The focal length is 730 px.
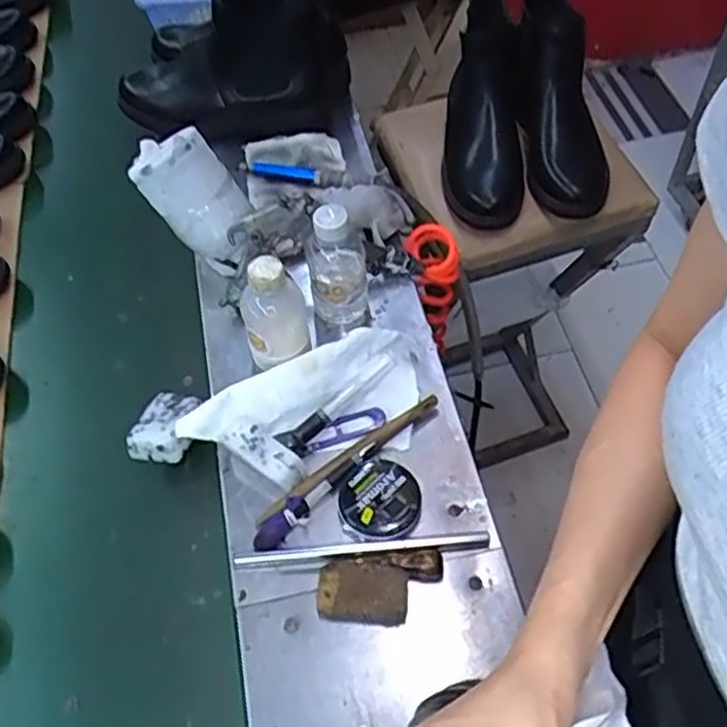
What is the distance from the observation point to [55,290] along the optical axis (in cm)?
84.4

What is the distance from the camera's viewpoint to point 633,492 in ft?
1.277

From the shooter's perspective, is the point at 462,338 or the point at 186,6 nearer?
the point at 186,6

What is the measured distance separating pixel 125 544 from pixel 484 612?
331mm

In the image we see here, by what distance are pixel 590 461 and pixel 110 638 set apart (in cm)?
44.6

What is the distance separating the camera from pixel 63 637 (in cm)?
63.4

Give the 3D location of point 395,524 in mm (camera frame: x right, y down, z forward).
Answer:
(28, 138, 625)

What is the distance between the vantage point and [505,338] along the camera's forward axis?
1602 mm

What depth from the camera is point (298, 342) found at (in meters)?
0.695

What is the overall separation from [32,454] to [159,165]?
320mm

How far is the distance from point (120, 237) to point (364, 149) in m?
0.321

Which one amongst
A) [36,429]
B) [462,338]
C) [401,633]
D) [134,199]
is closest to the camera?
[401,633]

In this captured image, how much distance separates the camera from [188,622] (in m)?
0.630

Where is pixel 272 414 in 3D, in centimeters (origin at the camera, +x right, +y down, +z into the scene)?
(-8.5, 4.8, 68.2)

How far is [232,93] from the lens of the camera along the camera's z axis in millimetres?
894

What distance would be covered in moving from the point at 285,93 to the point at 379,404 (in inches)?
16.97

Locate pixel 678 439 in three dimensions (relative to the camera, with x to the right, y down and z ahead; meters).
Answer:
(0.120, 0.029, 0.277)

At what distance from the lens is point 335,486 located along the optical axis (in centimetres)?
64.5

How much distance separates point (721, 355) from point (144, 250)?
73.8 centimetres

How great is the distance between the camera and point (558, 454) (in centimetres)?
153.8

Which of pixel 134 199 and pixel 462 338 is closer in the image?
pixel 134 199

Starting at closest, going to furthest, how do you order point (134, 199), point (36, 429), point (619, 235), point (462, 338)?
point (36, 429) < point (134, 199) < point (619, 235) < point (462, 338)

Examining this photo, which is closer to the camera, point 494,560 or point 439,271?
point 494,560
